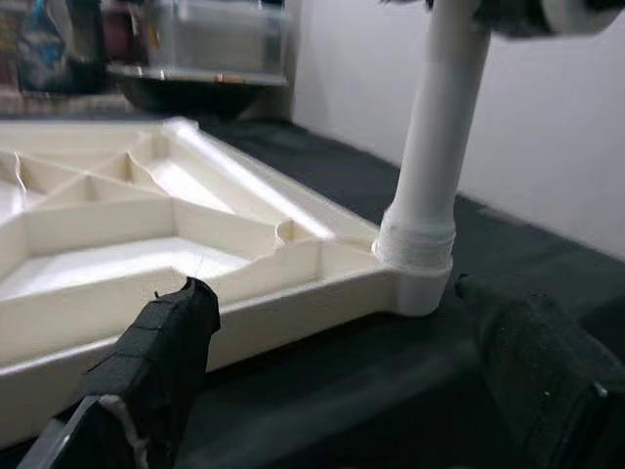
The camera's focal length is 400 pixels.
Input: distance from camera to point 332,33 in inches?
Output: 31.4in.
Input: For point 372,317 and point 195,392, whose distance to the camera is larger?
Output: Point 372,317.
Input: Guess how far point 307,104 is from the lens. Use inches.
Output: 34.9in.
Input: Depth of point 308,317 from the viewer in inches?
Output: 9.2in.
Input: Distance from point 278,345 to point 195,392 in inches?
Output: 5.7in.
